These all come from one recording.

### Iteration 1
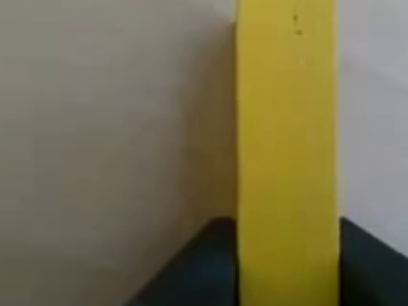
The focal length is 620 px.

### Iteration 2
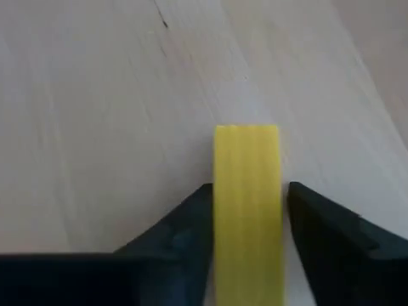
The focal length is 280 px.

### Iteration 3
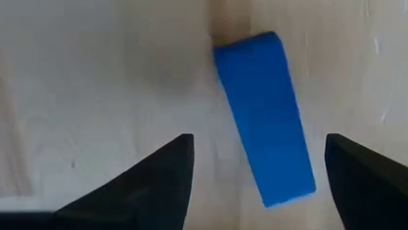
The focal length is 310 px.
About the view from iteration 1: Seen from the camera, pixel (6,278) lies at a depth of 10.4 centimetres.
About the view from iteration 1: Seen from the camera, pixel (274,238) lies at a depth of 8.7 centimetres.
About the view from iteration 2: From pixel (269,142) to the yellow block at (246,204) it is 2.2 centimetres.
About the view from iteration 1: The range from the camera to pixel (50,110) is 10.5 centimetres.
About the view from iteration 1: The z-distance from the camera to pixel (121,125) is 10.7 centimetres.
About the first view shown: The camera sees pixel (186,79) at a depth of 10.9 centimetres.
